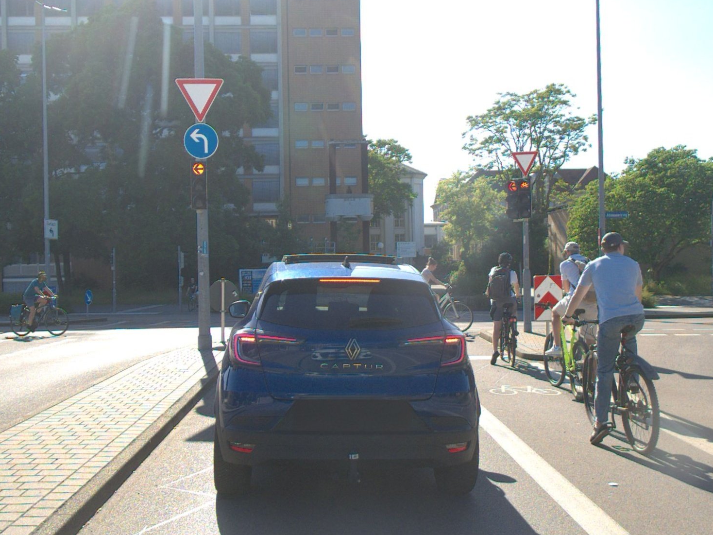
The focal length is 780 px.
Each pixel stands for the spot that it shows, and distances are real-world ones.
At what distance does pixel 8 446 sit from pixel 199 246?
154 feet

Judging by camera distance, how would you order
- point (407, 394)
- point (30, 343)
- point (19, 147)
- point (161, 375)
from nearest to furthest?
point (407, 394), point (161, 375), point (30, 343), point (19, 147)

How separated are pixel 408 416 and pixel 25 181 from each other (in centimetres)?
4896

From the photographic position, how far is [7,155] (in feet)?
164

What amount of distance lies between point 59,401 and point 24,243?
4812 cm

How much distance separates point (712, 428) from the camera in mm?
7680

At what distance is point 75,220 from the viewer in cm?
4779

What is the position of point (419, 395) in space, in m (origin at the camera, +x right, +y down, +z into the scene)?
(0.38, 0.75, 4.83)

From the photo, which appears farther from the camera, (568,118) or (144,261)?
(568,118)

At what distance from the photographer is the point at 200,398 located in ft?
29.2

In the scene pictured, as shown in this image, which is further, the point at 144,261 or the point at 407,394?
the point at 144,261

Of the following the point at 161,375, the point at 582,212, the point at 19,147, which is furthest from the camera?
the point at 19,147

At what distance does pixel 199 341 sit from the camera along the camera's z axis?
17.3m

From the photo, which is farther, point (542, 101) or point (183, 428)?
point (542, 101)

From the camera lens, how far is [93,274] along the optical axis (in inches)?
2579

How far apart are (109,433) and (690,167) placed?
42.9 m

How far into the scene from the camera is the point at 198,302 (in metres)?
43.4

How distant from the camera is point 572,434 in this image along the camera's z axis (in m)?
7.31

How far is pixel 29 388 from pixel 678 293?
1624 inches

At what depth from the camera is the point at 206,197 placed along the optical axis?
174ft

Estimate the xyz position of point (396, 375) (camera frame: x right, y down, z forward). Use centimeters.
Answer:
(25, 64, 487)

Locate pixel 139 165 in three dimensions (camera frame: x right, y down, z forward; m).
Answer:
(-13.78, -6.14, 49.60)

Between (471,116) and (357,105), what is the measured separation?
49.9 feet
